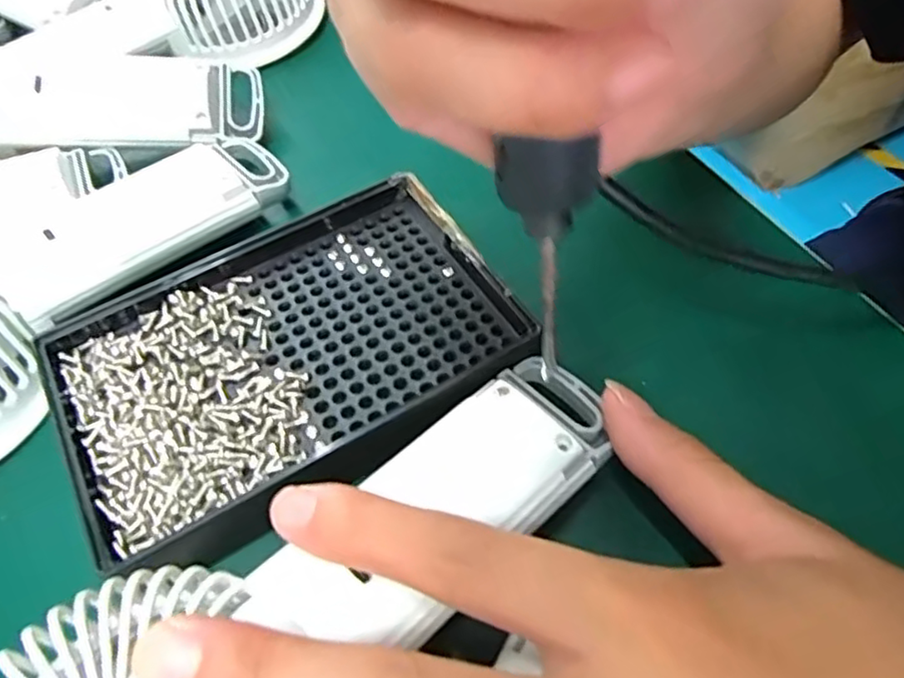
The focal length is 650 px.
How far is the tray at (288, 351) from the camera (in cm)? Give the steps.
Edges: (82, 517), (531, 315)
Physical span ≈ 15.6 cm
Span in pixels = √((531 - 82)² + (517 - 315)²) = 492 px
Depth = focal length × physical span / span in pixels = 650 × 15.6 / 492 = 20.6 cm
